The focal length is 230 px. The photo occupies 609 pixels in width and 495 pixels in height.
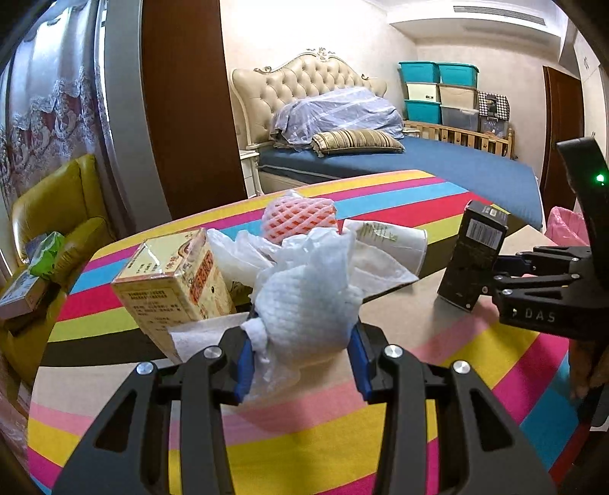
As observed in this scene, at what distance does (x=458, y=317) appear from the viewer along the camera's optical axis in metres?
0.16

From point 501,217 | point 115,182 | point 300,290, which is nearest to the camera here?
point 300,290

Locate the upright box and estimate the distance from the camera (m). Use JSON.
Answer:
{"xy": [472, 259], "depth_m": 0.146}

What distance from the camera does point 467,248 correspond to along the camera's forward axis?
0.15m

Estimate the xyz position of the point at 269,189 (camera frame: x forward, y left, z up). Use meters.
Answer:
(1.805, 0.280, 0.470)

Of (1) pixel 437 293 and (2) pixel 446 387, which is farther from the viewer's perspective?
(1) pixel 437 293

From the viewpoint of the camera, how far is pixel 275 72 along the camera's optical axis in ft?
5.37

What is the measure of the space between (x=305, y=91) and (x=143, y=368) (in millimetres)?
2347

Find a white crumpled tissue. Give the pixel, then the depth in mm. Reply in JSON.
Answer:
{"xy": [305, 305], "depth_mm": 99}

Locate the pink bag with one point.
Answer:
[563, 227]

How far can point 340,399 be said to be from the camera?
12.5cm

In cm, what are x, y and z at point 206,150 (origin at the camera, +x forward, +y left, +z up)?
(62.8, 30.1, 30.1)

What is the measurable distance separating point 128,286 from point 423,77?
380.2cm

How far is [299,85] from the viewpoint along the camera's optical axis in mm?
1785

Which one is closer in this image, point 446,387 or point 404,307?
point 446,387

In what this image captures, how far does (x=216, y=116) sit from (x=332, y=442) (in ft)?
2.54

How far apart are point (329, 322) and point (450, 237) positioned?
0.820ft

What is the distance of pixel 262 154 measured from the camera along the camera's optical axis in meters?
1.77

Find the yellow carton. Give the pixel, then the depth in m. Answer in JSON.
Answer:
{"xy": [179, 282], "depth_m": 0.097}

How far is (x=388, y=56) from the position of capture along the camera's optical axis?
7.918ft

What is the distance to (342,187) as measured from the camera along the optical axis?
44.8cm
